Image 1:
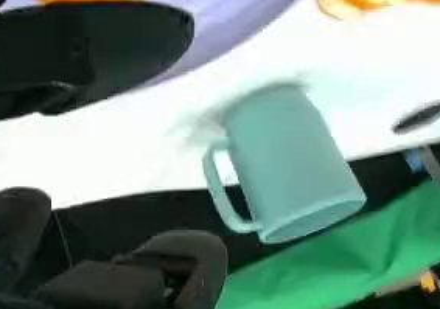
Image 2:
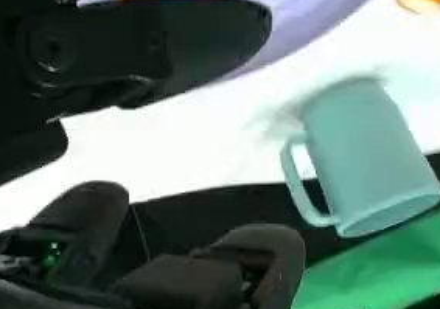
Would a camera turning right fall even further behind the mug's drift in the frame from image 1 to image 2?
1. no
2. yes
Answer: 1
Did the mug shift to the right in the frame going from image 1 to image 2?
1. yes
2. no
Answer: 1
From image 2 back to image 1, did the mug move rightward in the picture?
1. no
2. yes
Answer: 1
